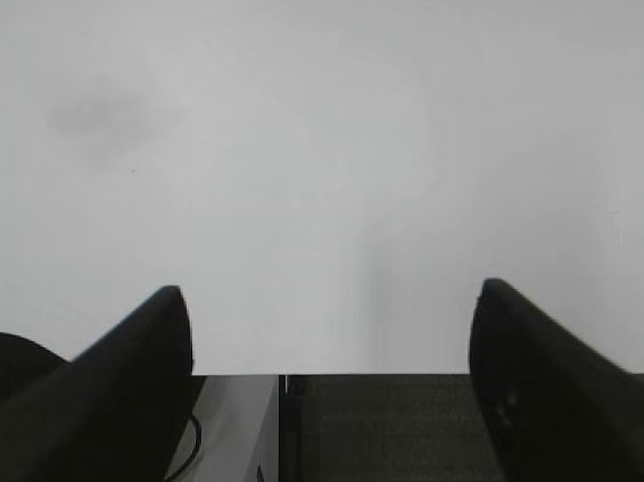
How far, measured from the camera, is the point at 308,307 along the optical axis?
299 millimetres

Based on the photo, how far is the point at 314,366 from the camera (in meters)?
0.30

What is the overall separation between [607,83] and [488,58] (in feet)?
0.20

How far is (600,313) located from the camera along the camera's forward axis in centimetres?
29.7

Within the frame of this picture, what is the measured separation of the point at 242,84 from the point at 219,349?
0.14 meters

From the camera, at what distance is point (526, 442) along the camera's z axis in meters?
0.10

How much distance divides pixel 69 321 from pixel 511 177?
242 millimetres

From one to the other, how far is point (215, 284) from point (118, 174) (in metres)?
0.07

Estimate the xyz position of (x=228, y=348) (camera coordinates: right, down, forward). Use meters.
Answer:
(-0.050, 0.057, 0.304)

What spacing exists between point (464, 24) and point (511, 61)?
3.0 cm

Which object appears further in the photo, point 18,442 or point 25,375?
point 25,375

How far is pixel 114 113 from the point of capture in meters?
0.28

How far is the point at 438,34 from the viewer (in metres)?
0.27

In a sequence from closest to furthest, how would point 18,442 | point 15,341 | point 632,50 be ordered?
1. point 18,442
2. point 632,50
3. point 15,341

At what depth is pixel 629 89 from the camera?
10.83 inches

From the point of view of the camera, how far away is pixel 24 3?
0.27 meters

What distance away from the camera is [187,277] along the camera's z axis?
297 millimetres

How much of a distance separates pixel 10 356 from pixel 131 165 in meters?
0.12

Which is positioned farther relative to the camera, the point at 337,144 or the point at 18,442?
the point at 337,144

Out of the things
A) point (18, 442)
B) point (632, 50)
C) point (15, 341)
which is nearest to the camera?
point (18, 442)

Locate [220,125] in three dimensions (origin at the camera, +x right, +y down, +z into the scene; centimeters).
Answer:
(-5.2, -5.9, 28.3)

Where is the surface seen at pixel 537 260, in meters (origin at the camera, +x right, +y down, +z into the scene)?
(0.113, 0.010, 0.292)
